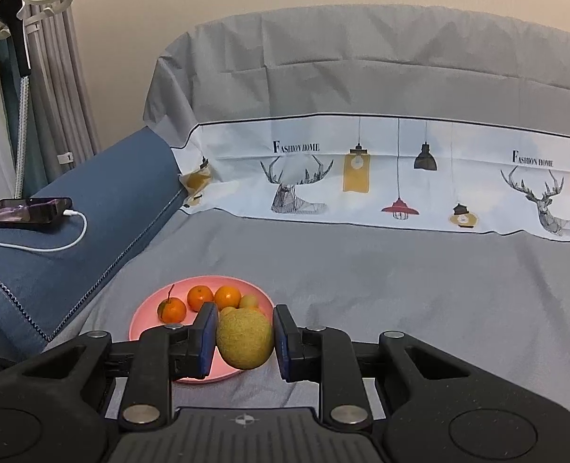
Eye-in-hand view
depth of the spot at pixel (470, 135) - 29.2 inches.
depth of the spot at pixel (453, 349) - 15.9 inches.
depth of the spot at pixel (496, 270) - 20.9 inches.
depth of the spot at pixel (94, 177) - 22.7 inches.
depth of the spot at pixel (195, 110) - 31.5 inches.
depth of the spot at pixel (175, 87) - 30.7 inches.
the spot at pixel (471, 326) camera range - 17.1 inches.
